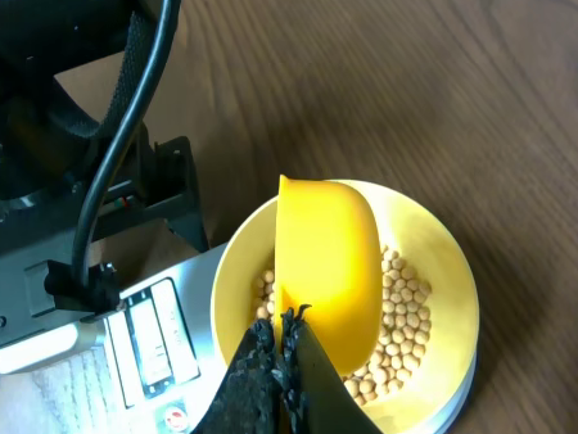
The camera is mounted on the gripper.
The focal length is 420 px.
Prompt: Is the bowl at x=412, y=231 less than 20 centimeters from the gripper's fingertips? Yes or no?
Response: yes

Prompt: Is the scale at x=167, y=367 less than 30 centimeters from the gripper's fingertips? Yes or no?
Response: yes

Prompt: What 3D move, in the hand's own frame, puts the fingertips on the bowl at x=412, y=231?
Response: 7.1 centimeters right, then 2.2 centimeters down, then 10.8 centimeters forward

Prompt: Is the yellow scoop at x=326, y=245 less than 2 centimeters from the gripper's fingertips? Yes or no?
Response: no

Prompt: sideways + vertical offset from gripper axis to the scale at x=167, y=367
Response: 6.1 centimeters left, then 12.6 centimeters down

